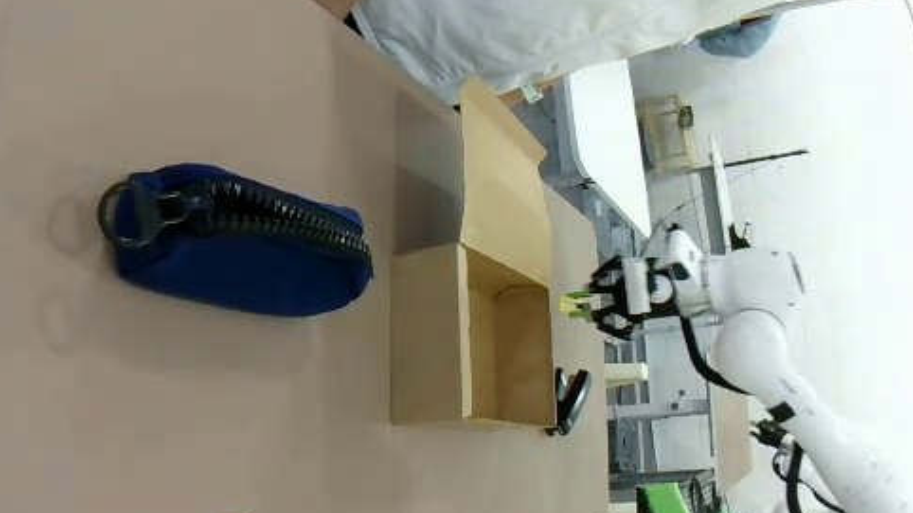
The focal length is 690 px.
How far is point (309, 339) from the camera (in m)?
0.612
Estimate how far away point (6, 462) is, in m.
0.354
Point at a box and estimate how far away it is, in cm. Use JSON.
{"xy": [465, 298], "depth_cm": 68.9}
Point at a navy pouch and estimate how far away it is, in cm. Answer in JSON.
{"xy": [207, 235], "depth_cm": 41.6}
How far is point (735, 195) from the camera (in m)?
4.263
